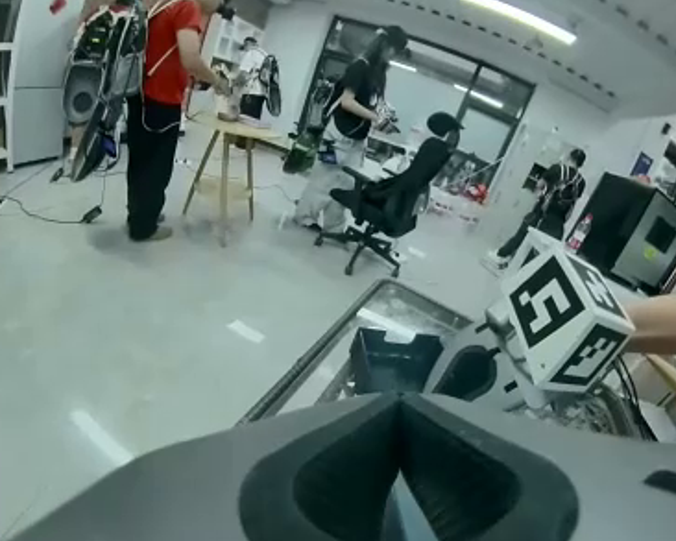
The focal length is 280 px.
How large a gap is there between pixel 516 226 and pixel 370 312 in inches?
150.03

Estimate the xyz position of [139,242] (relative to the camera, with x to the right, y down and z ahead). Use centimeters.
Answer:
(-114.5, -14.9, 148.5)

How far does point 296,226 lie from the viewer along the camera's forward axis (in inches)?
87.90

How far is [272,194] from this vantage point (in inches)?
104.64

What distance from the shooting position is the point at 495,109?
3348mm

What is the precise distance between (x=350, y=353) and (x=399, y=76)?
15.276ft

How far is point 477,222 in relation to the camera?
12.260ft

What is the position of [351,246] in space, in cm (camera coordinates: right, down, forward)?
(10.6, -19.0, 219.8)

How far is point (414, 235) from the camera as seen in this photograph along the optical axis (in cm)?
281.5

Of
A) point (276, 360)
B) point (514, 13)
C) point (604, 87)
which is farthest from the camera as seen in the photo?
point (604, 87)

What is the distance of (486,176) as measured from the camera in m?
3.740

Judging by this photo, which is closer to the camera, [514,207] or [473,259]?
[473,259]

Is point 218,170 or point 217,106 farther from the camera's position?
point 217,106

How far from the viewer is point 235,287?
4.726 feet

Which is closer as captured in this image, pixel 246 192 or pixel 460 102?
pixel 246 192

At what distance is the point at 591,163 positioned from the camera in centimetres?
291.5

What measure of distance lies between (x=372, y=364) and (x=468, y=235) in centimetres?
357.6

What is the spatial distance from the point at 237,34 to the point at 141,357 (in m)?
4.425

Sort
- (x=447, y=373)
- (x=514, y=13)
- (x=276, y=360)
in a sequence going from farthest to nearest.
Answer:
1. (x=514, y=13)
2. (x=276, y=360)
3. (x=447, y=373)

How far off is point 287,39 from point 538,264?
5.285 metres

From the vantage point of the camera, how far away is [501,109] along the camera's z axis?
3.312 m

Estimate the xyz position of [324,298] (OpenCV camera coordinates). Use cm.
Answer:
(-7.9, 15.5, 156.7)

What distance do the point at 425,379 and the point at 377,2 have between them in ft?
16.465
